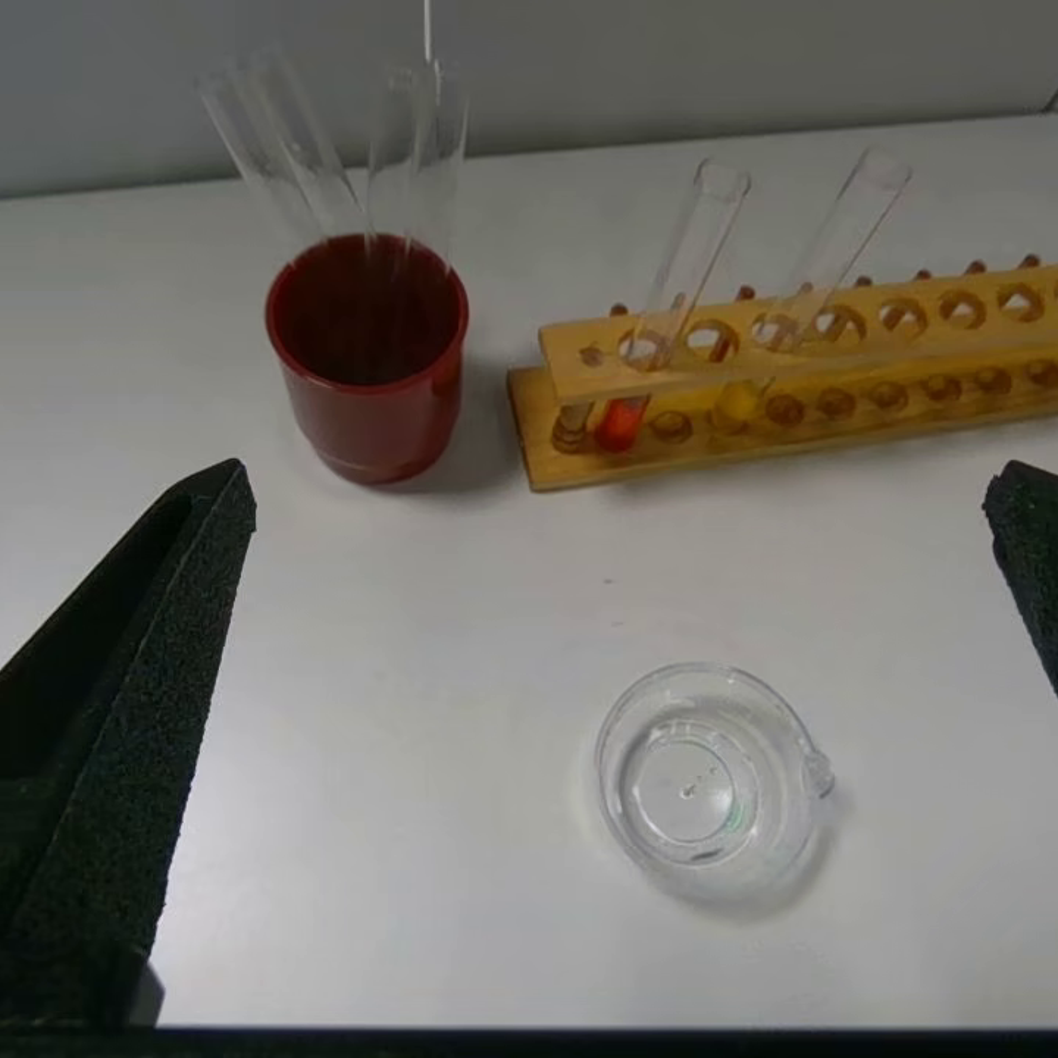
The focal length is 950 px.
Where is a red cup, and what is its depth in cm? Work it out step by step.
Location: (366, 321)
Opposite edges: (367, 240), (367, 482)
Apparent size = 482 − 240 = 242 px
Actual size ≈ 10.7 cm
Distance from the camera = focal length × actual size / apparent size = 950 × 10.7 / 242 = 42.0 cm
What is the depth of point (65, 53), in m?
0.45
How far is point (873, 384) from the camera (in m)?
0.49
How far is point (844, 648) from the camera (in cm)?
43.7
